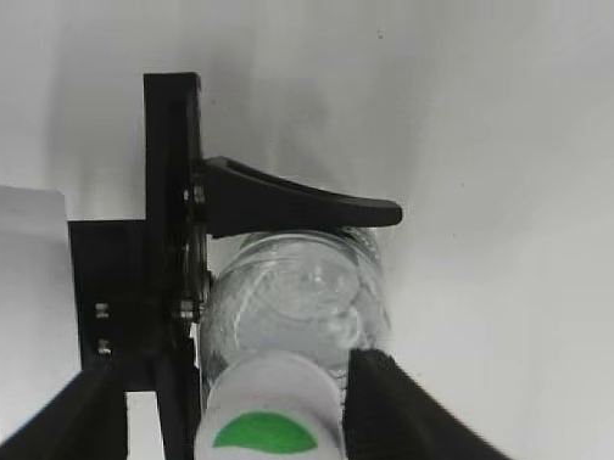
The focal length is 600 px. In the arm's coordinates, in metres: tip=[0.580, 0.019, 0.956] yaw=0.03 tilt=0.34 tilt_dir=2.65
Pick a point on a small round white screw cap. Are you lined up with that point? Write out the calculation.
Small round white screw cap: pixel (271, 456)
Where the gripper would land: (247, 377)
Offset right in the image ~ 0.007 m
Offset up in the image ~ -0.013 m
Image right, in the arm's axes = (cos(yaw), sin(yaw)) = (cos(0.03), sin(0.03)) = (1.000, 0.030)
Image up, in the arm's axes = (-sin(yaw), cos(yaw)) = (-0.030, 1.000)
Move = offset right * image right + offset up * image up = 0.007 * (1.000, 0.030) + (-0.013) * (-0.030, 1.000) = (0.007, -0.013) m
Goal = tip + move = (0.580, 0.019) + (0.007, -0.013) = (0.587, 0.006) m
Length of the move = sqrt(0.007**2 + (-0.013)**2) = 0.015 m
Lined up (within 0.02 m)? 0.015 < 0.02, so yes
